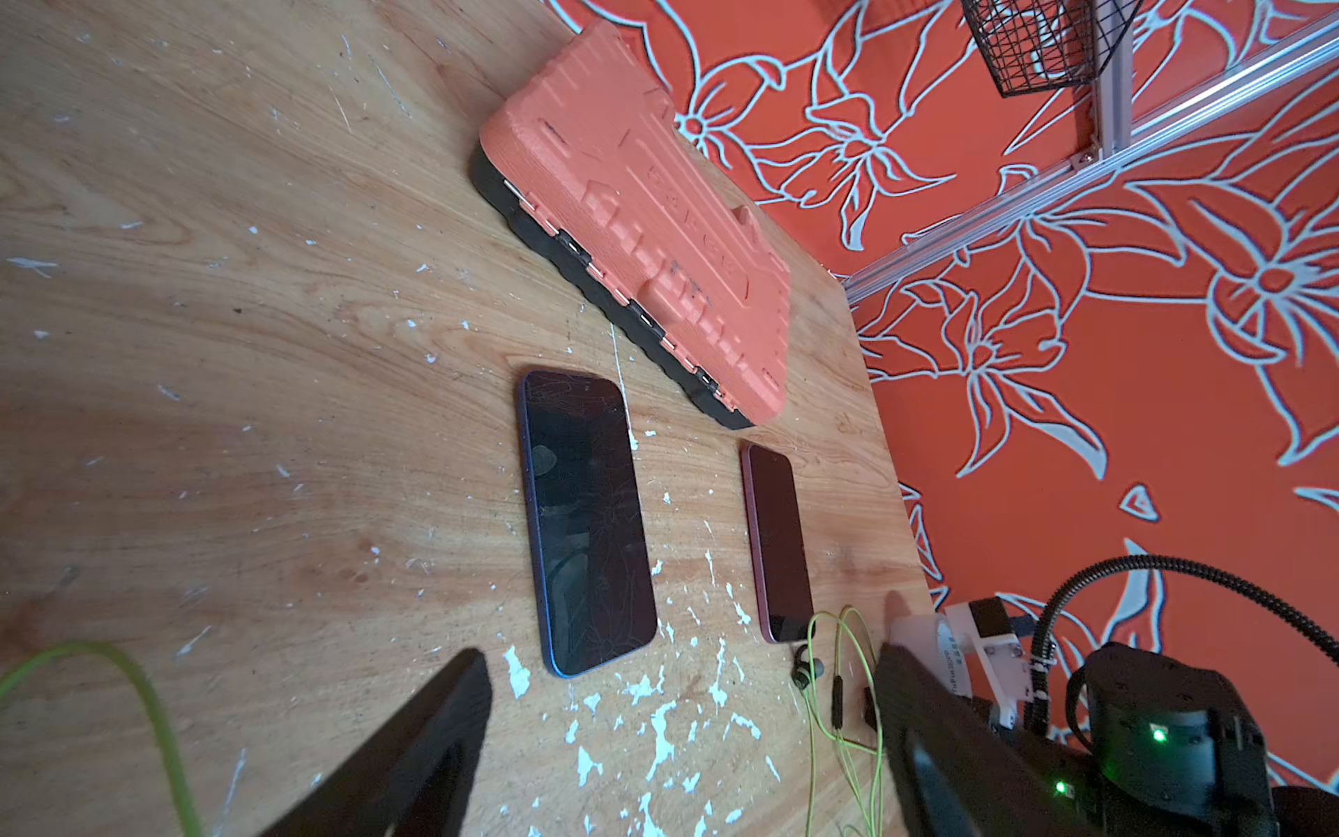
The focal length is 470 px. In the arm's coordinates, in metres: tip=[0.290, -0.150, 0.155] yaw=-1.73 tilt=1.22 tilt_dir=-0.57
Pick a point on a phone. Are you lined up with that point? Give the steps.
Phone: pixel (588, 538)
Spot straight below the gripper: (404, 695)
Gap right in the picture ≈ 0.072 m
Gap up in the picture ≈ 0.071 m
Picture right, in the arm's axes = (cos(yaw), sin(yaw)) = (cos(-1.73), sin(-1.73)) = (-0.159, -0.987)
Picture up, in the arm's axes = (-sin(yaw), cos(yaw)) = (0.987, -0.159)
Move = gap right × picture right + gap up × picture up = 0.072 × (-0.159, -0.987) + 0.071 × (0.987, -0.159) = (0.059, -0.082) m
Goal = tip + move = (0.290, -0.150) + (0.059, -0.082) = (0.349, -0.232) m
Length of the move = √(0.059² + (-0.082)²) = 0.101 m
Lined up (within 0.02 m)? 0.101 ≥ 0.02, so no
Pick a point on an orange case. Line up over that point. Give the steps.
Orange case: pixel (579, 141)
Spot straight below the gripper: (404, 695)
Gap right in the picture ≈ -0.005 m, ignoring height (the point only appears right of the landing spot because of the viewpoint)
Gap up in the picture ≈ 0.259 m
Picture right, in the arm's axes = (cos(yaw), sin(yaw)) = (cos(-1.73), sin(-1.73)) = (-0.159, -0.987)
Picture up, in the arm's axes = (-sin(yaw), cos(yaw)) = (0.987, -0.159)
Move = gap right × picture right + gap up × picture up = -0.005 × (-0.159, -0.987) + 0.259 × (0.987, -0.159) = (0.256, -0.036) m
Goal = tip + move = (0.290, -0.150) + (0.256, -0.036) = (0.546, -0.186) m
Length of the move = √(0.256² + (-0.036)²) = 0.259 m
Lined up before moving (within 0.02 m)? 0.259 ≥ 0.02, so no
